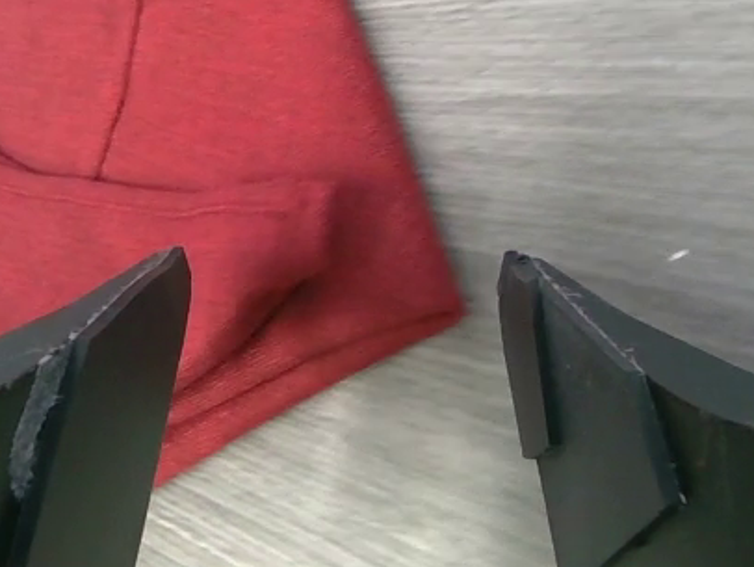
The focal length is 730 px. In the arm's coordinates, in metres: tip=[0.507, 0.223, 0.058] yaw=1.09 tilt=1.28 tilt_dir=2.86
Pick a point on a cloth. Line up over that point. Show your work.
Cloth: at (145, 77)
Going straight down, the gripper lands at: (414, 299)
Offset right in the image ≈ -0.105 m
Offset up in the image ≈ 0.089 m
Image right, in the arm's axes = (cos(yaw), sin(yaw)) = (cos(1.09), sin(1.09)) = (0.462, 0.887)
Image up, in the arm's axes = (-sin(yaw), cos(yaw)) = (-0.887, 0.462)
Move = offset right * image right + offset up * image up = -0.105 * (0.462, 0.887) + 0.089 * (-0.887, 0.462) = (-0.127, -0.052) m
Goal = tip + move = (0.507, 0.223) + (-0.127, -0.052) = (0.380, 0.171) m
Distance to move = sqrt((-0.127)^2 + (-0.052)^2) = 0.137 m
Already lined up (within 0.02 m)? 0.137 >= 0.02, so no
